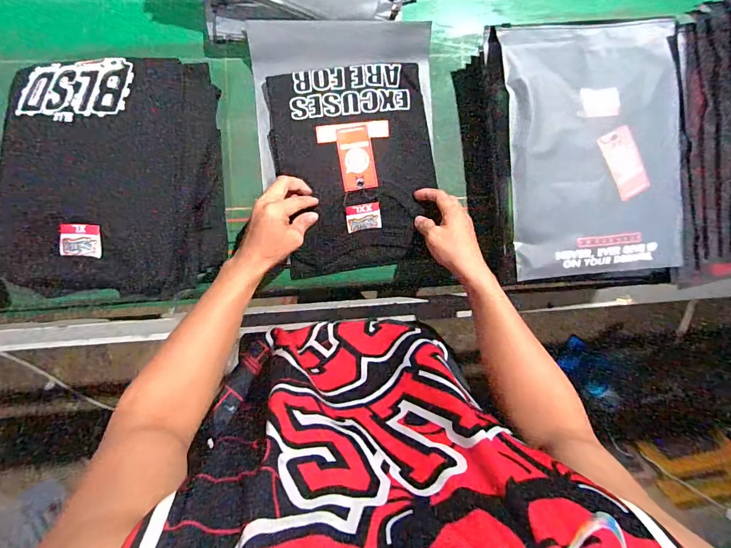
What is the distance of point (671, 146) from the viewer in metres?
0.553

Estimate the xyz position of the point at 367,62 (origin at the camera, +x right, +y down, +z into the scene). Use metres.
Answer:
(0.003, -0.306, 0.583)

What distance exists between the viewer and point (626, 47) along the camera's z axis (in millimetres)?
542

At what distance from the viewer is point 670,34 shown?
0.546 metres

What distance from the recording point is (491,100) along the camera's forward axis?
0.555 metres

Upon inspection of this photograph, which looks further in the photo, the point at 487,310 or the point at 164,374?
the point at 487,310

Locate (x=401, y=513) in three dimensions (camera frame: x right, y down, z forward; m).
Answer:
(0.022, 0.146, 0.246)

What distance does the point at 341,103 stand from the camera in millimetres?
580

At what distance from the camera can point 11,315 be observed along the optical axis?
1.854 ft

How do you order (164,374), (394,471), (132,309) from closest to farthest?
1. (394,471)
2. (164,374)
3. (132,309)

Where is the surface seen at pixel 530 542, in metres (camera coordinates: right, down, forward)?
(0.092, 0.150, 0.225)

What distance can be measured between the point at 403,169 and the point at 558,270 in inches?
10.18

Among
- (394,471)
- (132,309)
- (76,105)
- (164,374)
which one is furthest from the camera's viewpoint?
(132,309)

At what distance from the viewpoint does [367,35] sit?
0.566 meters

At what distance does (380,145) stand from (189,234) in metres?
0.300

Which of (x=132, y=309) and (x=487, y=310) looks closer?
(x=487, y=310)

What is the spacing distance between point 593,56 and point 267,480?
619mm

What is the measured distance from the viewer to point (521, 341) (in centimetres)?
48.0

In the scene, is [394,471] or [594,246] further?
[594,246]

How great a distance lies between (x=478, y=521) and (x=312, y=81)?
56.0 centimetres

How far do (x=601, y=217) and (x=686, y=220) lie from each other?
139 millimetres

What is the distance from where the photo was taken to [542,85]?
51.9 cm

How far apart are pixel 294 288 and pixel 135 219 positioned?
0.761ft
